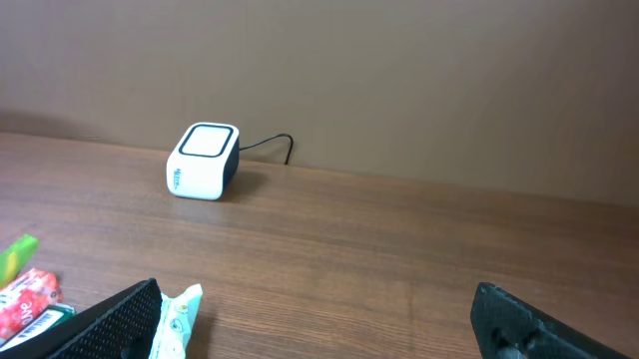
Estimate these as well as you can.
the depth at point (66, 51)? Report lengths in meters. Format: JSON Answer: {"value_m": 0.618}
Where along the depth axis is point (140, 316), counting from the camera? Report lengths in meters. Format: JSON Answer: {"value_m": 0.084}
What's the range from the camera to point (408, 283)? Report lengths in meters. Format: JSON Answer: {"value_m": 0.367}
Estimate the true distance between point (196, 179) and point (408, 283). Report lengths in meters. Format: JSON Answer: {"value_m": 0.333}
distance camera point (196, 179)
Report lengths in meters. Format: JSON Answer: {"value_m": 0.488}
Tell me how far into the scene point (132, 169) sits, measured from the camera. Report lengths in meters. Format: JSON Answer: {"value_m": 0.582}
